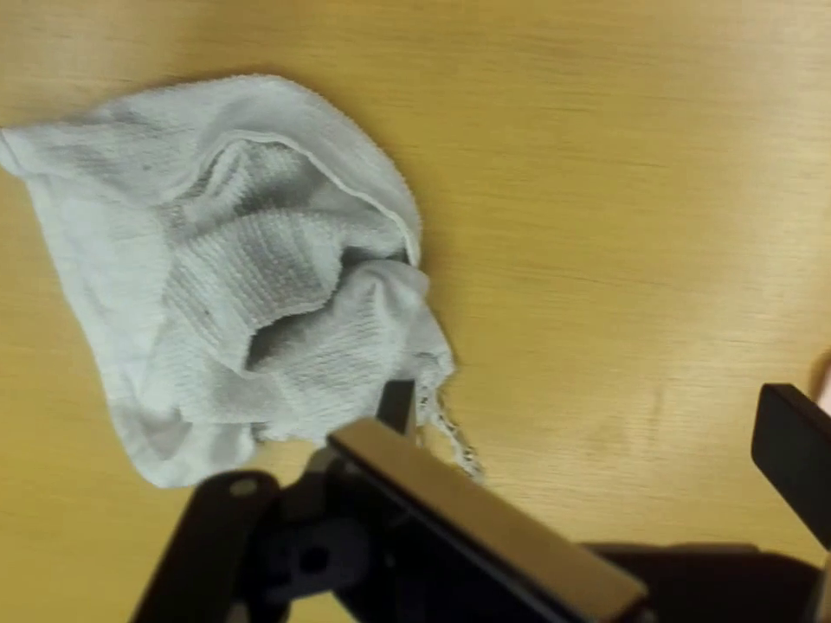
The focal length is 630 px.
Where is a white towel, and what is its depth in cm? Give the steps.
Location: (224, 204)
Endpoints: (179, 87), (261, 438)
Size in the image = sqrt((261 - 179)^2 + (438 - 87)^2) = 360 px
Actual size ≈ 24.2 cm
Depth = focal length * actual size / size in the image = 630 * 24.2 / 360 = 42.4 cm
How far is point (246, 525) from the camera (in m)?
0.093
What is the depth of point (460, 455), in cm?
46.0
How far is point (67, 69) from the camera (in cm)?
40.1
